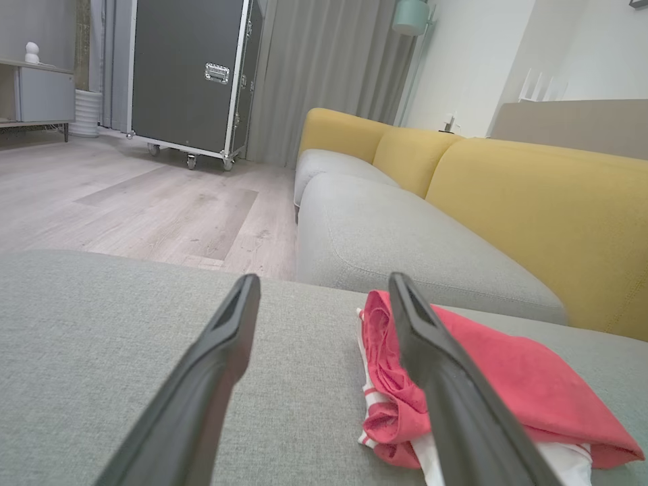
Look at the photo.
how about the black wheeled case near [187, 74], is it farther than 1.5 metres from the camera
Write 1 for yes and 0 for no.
1
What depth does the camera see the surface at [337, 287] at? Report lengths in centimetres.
63.3 centimetres
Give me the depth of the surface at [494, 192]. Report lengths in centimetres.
114.5 centimetres
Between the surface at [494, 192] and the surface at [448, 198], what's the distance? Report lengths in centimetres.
31.8 centimetres
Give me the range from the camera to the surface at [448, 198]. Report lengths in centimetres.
146.0 centimetres
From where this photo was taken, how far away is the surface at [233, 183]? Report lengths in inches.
94.9 inches
